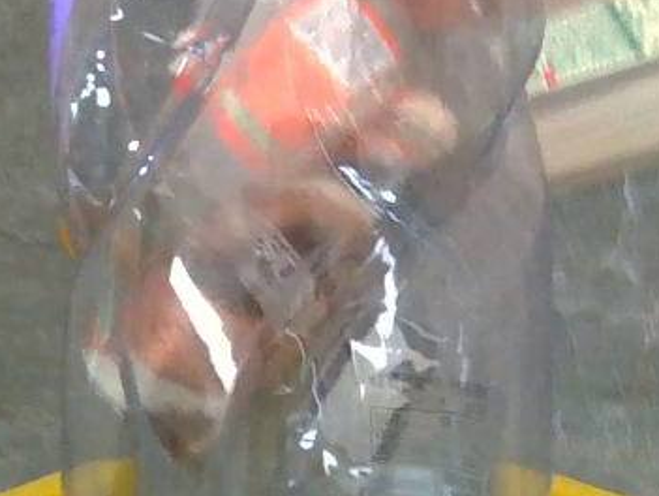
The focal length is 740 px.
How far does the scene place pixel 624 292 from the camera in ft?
0.862

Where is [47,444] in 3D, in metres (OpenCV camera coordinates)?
(-0.111, 0.077, 0.288)

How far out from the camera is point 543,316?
260 mm

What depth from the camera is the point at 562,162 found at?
0.262 metres

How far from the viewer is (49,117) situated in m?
0.372

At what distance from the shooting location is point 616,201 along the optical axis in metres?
0.279

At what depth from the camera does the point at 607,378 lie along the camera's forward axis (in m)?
0.251

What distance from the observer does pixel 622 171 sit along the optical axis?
282 millimetres

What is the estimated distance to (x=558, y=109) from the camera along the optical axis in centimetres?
24.2

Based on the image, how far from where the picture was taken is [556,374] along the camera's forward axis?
0.254 m

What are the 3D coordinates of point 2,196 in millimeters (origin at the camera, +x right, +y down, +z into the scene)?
(-160, -25, 355)
